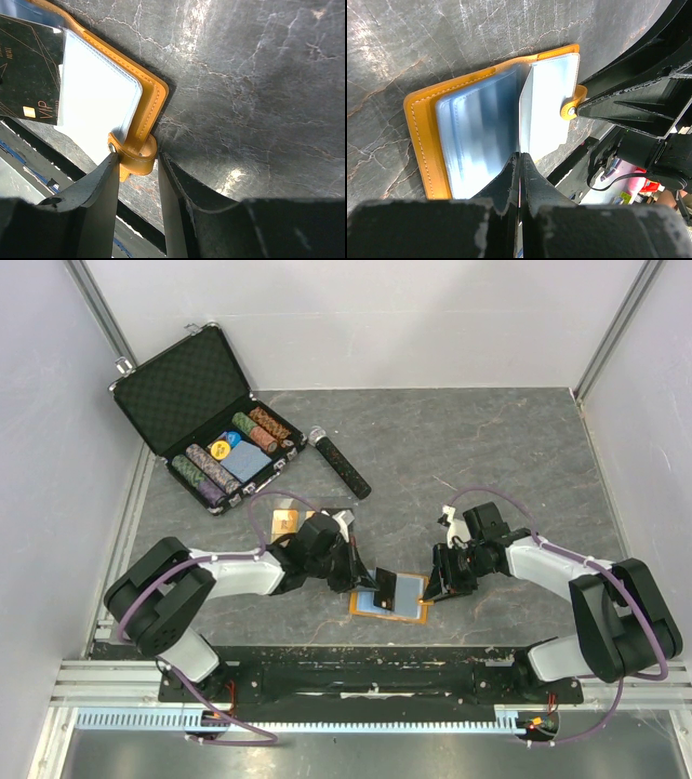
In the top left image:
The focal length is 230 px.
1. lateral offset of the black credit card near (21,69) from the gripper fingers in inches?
3.0 inches to the left
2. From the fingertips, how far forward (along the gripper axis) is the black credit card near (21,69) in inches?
1.8 inches
